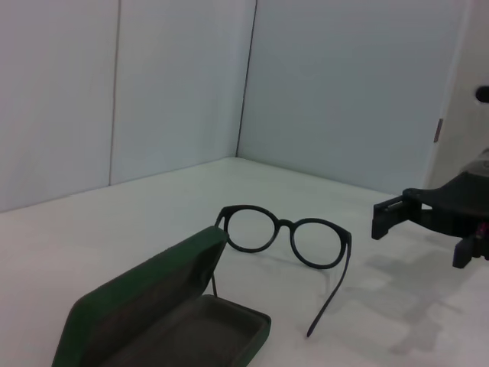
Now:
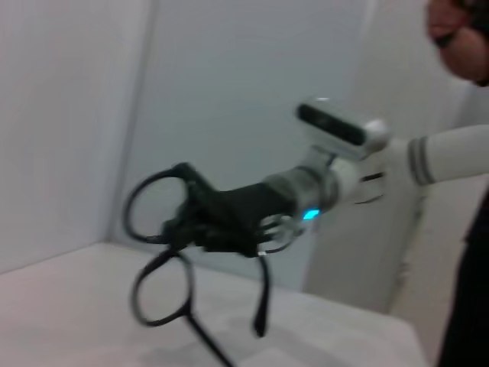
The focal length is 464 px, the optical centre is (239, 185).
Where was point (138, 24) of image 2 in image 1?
out of view
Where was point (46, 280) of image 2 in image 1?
[187, 181]
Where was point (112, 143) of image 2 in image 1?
[236, 64]
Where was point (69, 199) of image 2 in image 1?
[202, 115]
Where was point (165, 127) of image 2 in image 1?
[284, 45]
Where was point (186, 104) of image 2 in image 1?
[303, 20]
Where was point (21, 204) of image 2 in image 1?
[164, 117]
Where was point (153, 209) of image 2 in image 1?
[274, 126]
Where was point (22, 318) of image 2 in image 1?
[169, 204]
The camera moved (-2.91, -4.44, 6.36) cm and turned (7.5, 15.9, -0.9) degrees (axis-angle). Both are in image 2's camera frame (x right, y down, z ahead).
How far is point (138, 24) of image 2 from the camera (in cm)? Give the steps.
In image 1: out of view, so can't triangulate
Depth by eye ≈ 84.5 cm
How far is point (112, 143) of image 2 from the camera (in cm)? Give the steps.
In image 1: (236, 64)
Lens distortion: small
Without the rotation = (236, 64) rotated by (-7.5, -15.9, 0.9) degrees = (107, 123)
Shift in y = 123 − 143 = -20 px
Pixels from centre = 123 − 185 = -62 px
Depth = (focal length × move down − pixels from centre × move ahead) ÷ shift = (464 × (-4.44) − (-62) × 6.36) ÷ (-20) = (-2060.16 − (-394.32)) ÷ (-20) = -1665.84 ÷ (-20) = 83.3 cm
